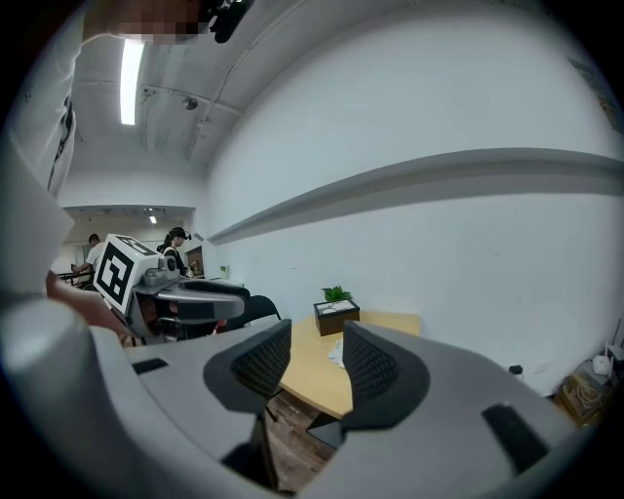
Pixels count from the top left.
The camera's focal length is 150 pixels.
depth of the surface at [416, 292] (centimetres)	67
the surface at [355, 146] observed depth (centimetres)	68
larger camera distance the surface at [426, 225] or the surface at [295, 304]	surface at [295, 304]
